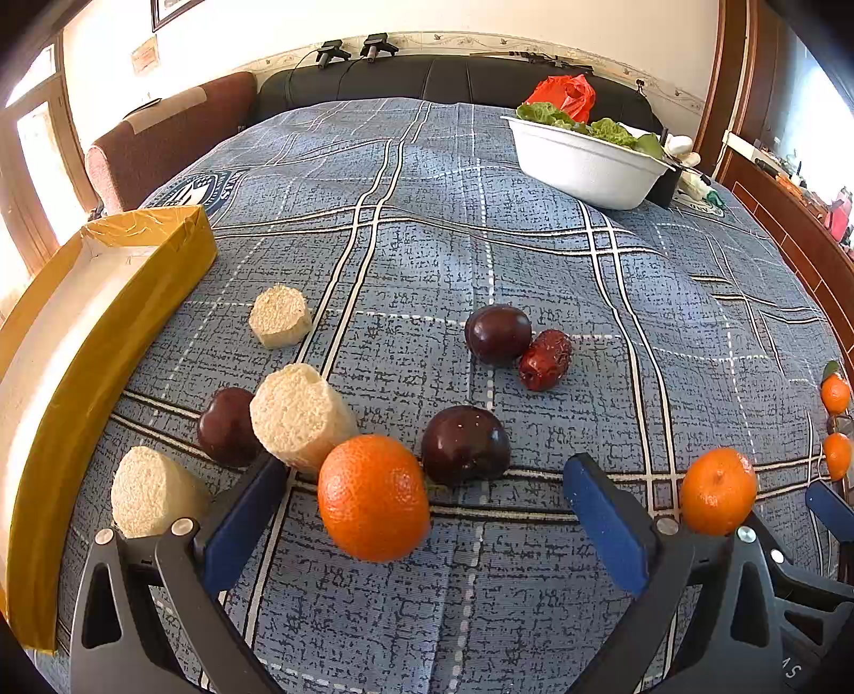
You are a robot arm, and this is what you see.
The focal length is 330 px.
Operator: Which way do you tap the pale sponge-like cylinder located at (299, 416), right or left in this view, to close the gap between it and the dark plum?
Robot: right
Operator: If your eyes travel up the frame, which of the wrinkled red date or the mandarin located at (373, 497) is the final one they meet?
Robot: the wrinkled red date
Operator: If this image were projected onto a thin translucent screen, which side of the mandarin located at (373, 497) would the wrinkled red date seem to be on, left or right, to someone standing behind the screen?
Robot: left
